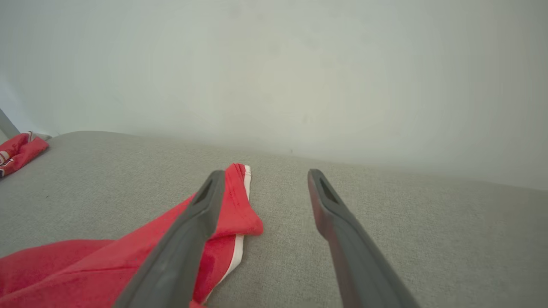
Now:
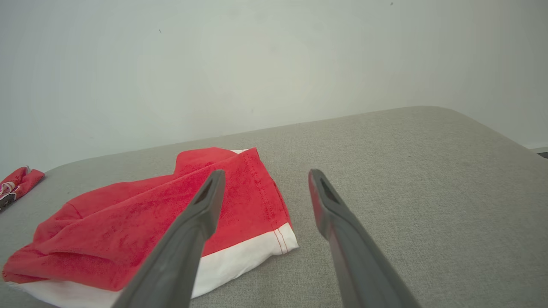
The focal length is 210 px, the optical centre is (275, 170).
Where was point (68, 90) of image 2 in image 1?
[95, 41]
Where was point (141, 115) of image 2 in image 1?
[171, 91]
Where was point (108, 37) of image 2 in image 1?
out of view
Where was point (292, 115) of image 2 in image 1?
[358, 139]
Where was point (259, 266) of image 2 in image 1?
out of view
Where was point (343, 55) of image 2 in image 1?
[471, 78]
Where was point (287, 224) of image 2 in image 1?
out of view
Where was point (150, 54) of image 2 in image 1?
[191, 15]
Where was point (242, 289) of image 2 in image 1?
out of view
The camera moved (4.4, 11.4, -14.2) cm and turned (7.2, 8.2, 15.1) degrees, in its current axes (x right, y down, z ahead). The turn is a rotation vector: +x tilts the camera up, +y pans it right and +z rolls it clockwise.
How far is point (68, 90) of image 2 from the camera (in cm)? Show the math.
In image 1: (95, 41)
Lens distortion: too large to triangulate
Depth ≈ 58.2 cm
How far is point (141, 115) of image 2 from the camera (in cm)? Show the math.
In image 1: (171, 91)
Lens distortion: small
Corrected for the turn = (171, 91) rotated by (-7.2, -8.2, -15.1) degrees = (120, 149)
Parallax in y = 149 − 115 = 34 px
Pixels from centre = 149 − 170 = -21 px
Depth = (focal length × move down − pixels from centre × move ahead) ÷ parallax = (210 × 11.4 − (-21) × (-14.2)) ÷ 34 = (2394 − 298.2) ÷ 34 = 2095.8 ÷ 34 = 61.6 cm
